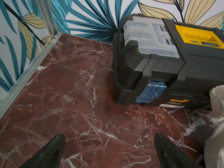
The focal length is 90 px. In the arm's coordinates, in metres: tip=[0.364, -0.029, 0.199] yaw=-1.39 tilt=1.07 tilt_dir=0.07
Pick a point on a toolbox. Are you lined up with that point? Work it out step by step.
Toolbox: at (200, 65)
Spot straight below the gripper: (96, 145)
Gap right in the image ~ 0.180 m
Gap up in the image ~ 0.119 m
Image right, in the arm's axes = (cos(yaw), sin(yaw)) = (cos(-1.39), sin(-1.39)) = (0.180, -0.984)
Image up, in the arm's axes = (-sin(yaw), cos(yaw)) = (0.984, 0.180)
Move = gap right * image right + gap up * image up = 0.180 * (0.180, -0.984) + 0.119 * (0.984, 0.180) = (0.149, -0.156) m
New position = tip + move = (0.364, -0.029) + (0.149, -0.156) = (0.513, -0.185) m
Length of the move = sqrt(0.149**2 + (-0.156)**2) = 0.216 m
Lined up (within 0.02 m)? 0.216 >= 0.02, so no
